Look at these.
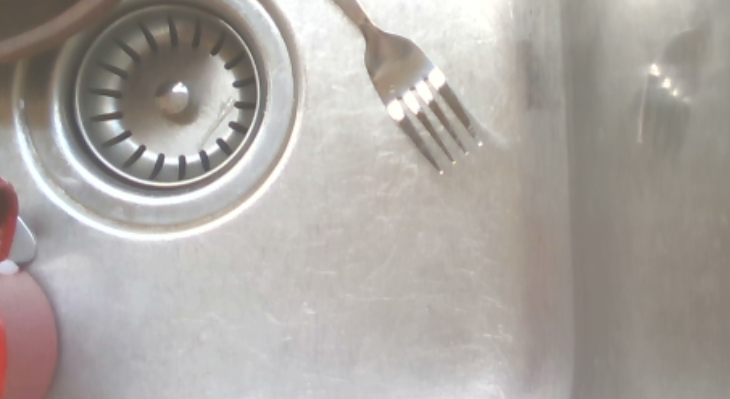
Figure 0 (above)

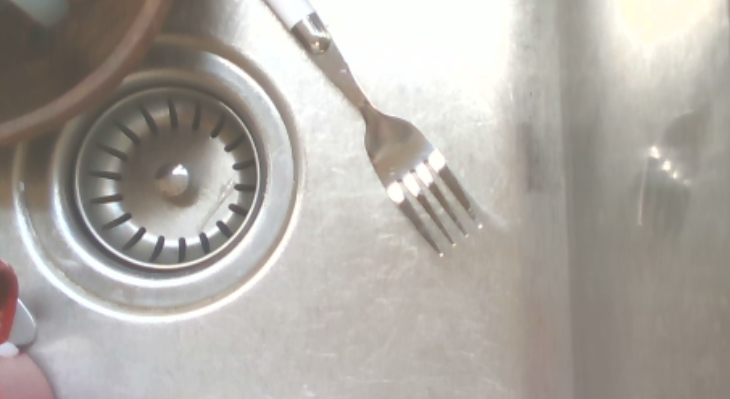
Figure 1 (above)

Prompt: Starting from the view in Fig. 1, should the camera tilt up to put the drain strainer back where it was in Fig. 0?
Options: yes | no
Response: no

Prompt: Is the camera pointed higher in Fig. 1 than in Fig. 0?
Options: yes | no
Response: yes

